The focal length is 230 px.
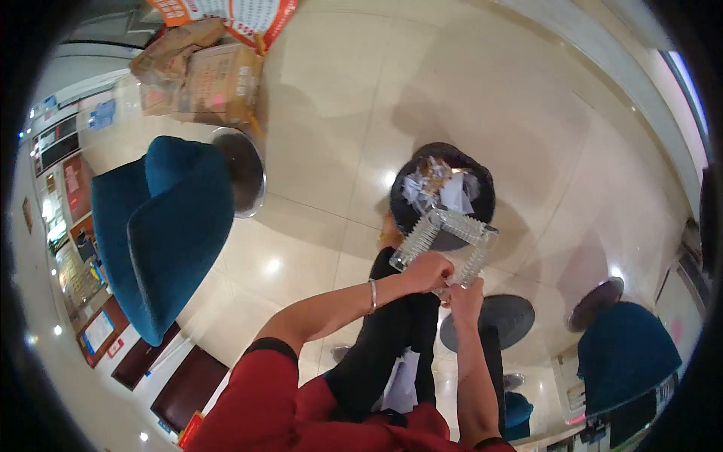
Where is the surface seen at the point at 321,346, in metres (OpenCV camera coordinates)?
(-0.314, 0.900, 1.464)

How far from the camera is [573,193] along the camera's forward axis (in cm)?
60.2

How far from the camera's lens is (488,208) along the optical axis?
0.506 metres

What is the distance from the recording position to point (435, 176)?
0.586 m

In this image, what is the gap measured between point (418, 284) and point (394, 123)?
55.8 centimetres

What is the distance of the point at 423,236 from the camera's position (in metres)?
0.516

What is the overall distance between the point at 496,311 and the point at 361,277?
0.697 m

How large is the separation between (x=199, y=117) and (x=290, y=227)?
2.187ft

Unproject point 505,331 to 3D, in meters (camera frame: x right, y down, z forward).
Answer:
(0.758, 0.606, 0.982)

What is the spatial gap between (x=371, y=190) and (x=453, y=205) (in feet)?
1.188

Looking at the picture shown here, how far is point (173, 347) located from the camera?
7.702ft

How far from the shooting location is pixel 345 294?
349 millimetres

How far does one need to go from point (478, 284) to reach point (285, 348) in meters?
0.350

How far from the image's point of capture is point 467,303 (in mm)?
358

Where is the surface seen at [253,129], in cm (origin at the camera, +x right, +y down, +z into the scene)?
(-47.9, -38.7, 84.8)

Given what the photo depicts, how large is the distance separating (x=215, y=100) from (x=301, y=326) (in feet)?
2.761

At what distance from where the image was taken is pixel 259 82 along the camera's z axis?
73.1cm

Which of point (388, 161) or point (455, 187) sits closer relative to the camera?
point (455, 187)

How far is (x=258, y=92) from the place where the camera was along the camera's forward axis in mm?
755
